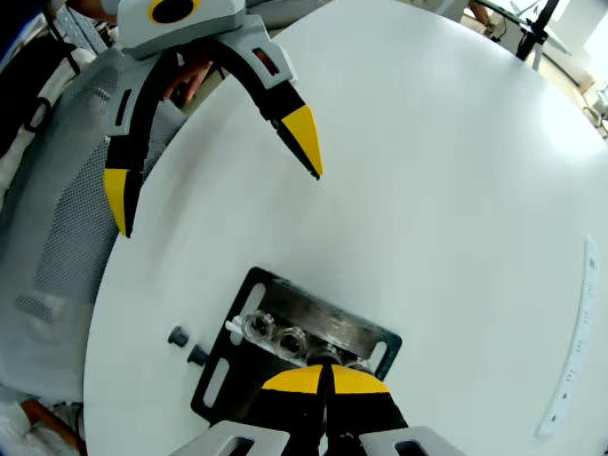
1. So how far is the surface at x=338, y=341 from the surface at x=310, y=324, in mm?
21 mm
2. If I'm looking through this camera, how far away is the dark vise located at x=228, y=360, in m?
0.178 m
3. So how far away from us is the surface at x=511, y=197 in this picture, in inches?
8.0 in
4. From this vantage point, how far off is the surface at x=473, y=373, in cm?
15.6 cm
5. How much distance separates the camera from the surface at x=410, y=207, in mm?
209 mm
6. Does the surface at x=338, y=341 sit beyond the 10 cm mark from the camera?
yes
